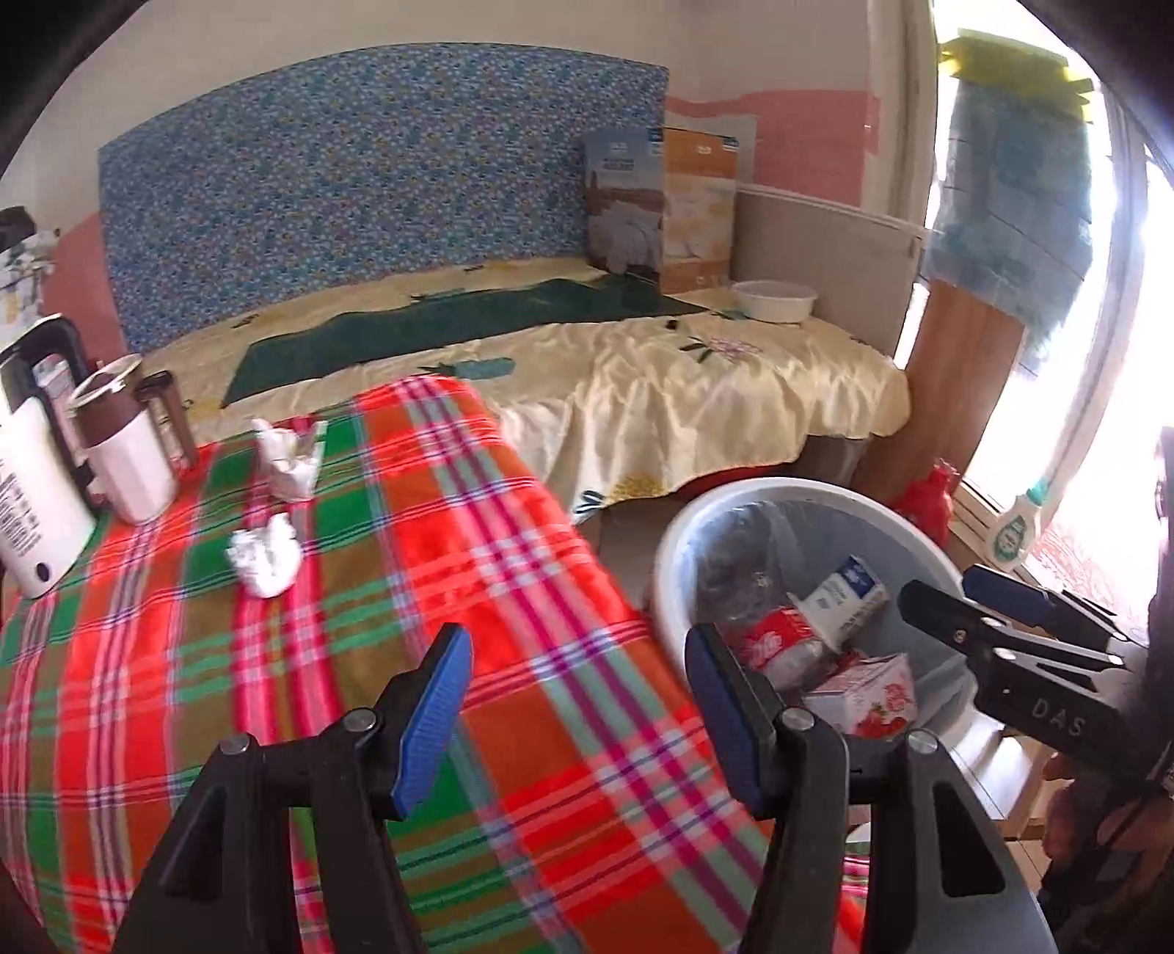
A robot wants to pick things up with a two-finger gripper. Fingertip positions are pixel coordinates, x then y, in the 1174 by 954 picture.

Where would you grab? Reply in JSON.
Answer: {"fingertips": [[223, 591], [318, 533]]}

